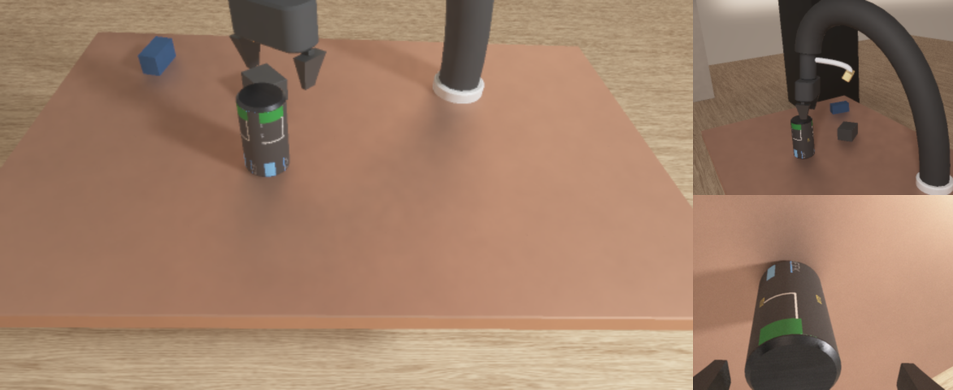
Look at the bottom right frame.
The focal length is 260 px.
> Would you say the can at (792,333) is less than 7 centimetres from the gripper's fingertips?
yep
